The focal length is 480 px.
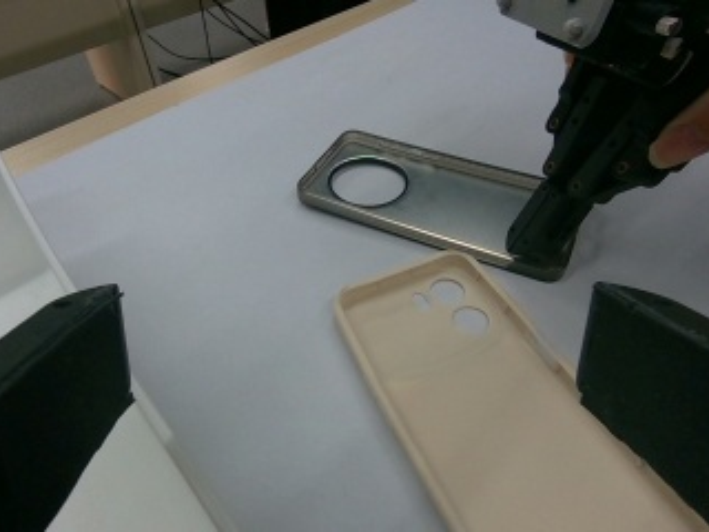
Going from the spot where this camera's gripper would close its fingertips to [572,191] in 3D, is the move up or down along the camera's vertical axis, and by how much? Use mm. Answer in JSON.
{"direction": "up", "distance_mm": 43}

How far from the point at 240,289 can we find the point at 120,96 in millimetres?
1992

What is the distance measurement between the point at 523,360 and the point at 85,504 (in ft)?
0.65

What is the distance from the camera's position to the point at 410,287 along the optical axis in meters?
0.26

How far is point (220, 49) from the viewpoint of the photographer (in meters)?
2.06

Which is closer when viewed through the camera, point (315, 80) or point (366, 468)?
point (366, 468)

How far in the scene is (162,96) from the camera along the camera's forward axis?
1.574 ft

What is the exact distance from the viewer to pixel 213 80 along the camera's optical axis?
0.50 meters

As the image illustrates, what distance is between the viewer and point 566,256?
0.885ft

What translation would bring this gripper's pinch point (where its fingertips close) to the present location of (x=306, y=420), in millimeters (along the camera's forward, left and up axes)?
(95, 21, -60)

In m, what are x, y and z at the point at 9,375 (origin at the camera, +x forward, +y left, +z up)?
(0.057, 0.044, -0.014)

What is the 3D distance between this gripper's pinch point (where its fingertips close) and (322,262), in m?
0.16

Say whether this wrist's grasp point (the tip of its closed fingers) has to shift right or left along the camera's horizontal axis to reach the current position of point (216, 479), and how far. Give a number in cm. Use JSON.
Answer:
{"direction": "left", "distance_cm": 5.6}

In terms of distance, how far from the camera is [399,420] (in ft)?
0.67

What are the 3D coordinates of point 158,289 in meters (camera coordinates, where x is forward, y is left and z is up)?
(0.262, 0.110, -0.013)

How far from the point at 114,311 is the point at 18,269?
23.7cm

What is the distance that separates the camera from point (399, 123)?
1.269 ft

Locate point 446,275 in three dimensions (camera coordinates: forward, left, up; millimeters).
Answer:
(267, -49, -5)

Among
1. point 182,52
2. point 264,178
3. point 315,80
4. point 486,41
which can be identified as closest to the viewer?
point 264,178

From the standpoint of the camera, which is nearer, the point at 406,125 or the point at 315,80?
the point at 406,125

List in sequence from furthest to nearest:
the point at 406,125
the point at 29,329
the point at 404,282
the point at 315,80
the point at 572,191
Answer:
the point at 315,80
the point at 406,125
the point at 404,282
the point at 572,191
the point at 29,329

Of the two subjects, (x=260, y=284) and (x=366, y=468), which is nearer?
(x=366, y=468)

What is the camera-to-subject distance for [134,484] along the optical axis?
0.19 metres

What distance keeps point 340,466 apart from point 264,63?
0.46 meters

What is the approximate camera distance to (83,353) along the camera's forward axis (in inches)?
2.85

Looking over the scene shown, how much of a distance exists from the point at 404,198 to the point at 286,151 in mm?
103

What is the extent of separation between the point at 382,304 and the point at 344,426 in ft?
0.23
